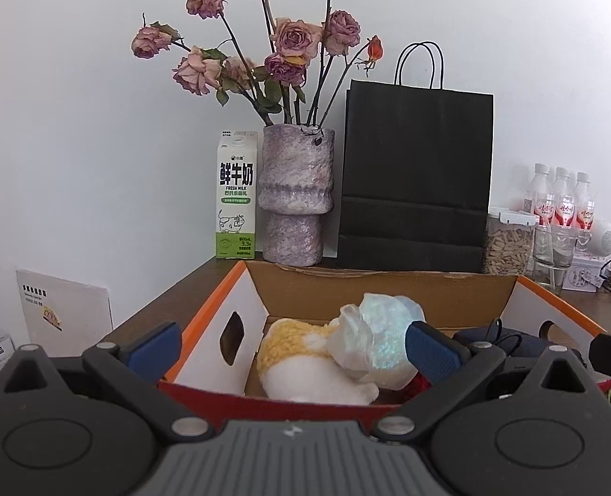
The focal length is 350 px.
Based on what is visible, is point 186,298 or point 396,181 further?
point 396,181

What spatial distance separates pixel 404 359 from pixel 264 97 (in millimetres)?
483

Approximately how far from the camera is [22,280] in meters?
0.857

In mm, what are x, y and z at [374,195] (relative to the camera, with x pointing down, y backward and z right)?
(-86, -566, 114)

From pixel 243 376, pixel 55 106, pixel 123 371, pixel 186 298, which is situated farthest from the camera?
pixel 55 106

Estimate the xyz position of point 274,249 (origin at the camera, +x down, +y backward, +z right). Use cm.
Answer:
(0.2, -61.6, -5.5)

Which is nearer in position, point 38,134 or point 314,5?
point 314,5

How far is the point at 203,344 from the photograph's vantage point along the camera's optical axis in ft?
0.708

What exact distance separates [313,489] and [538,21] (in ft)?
2.913

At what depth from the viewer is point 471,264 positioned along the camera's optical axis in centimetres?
56.0

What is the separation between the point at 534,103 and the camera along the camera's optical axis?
1.895 feet

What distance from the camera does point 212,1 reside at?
438mm

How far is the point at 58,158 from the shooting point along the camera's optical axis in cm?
74.8

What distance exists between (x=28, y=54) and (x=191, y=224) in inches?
31.34

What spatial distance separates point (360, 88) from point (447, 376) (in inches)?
21.77

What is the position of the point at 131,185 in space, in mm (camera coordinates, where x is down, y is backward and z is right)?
(-142, -736, -403)

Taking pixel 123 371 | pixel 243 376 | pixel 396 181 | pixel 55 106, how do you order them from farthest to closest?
pixel 55 106 → pixel 396 181 → pixel 243 376 → pixel 123 371

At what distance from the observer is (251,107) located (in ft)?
2.176

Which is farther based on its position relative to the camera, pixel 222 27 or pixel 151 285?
pixel 151 285

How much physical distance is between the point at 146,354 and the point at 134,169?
2.427 ft

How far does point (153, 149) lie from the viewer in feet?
2.328

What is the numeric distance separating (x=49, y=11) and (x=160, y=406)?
1.185m

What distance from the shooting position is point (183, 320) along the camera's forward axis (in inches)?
15.03
